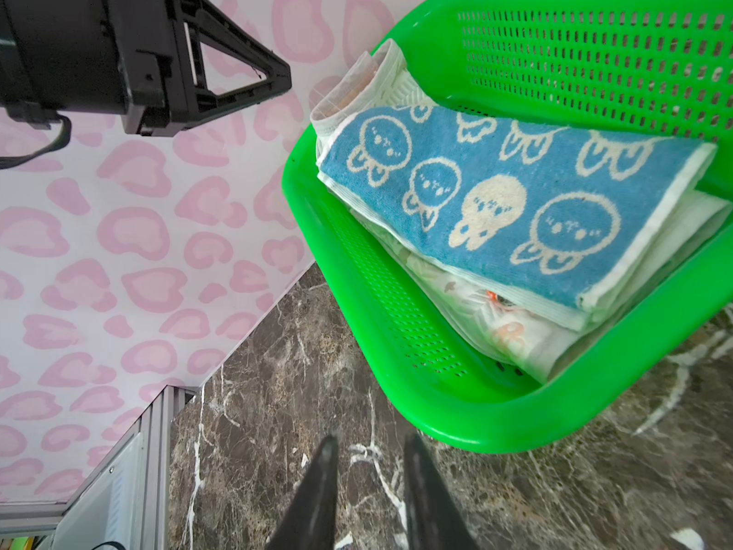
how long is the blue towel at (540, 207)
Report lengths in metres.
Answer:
0.235 m.
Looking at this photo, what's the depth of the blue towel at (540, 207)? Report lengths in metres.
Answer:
0.217 m.
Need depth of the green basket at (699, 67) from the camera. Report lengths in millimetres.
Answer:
176 mm.
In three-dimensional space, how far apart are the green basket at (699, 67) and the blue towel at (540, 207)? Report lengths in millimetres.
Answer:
104 mm.
